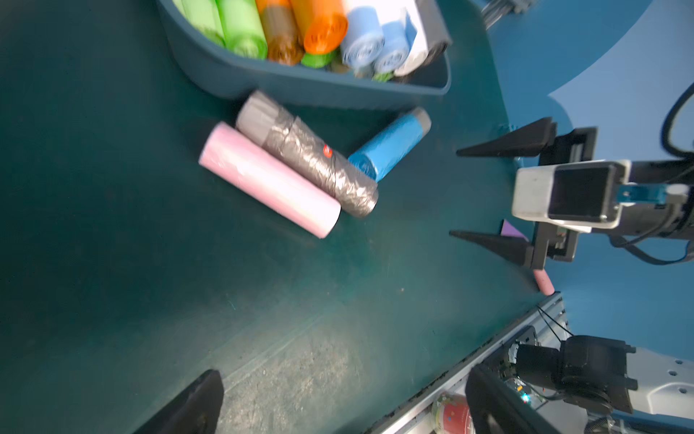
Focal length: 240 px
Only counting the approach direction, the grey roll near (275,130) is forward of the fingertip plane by 168 mm.
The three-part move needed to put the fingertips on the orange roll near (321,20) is 18 mm left, 151 mm up and 216 mm forward.
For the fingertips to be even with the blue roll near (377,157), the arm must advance 226 mm.
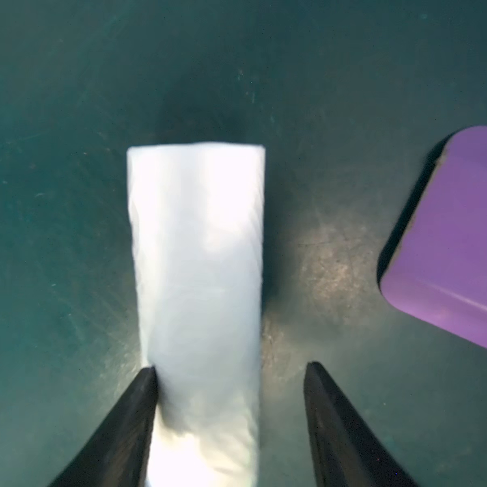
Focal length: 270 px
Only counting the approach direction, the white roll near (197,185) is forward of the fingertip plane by 13 mm.
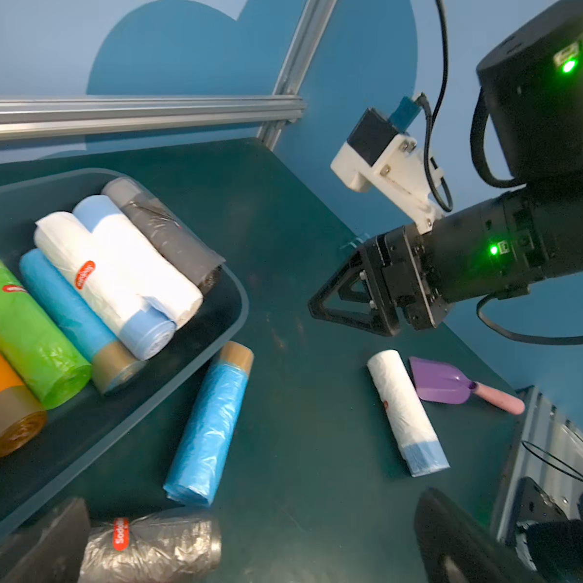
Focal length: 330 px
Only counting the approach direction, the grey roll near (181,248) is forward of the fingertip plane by 260 mm.
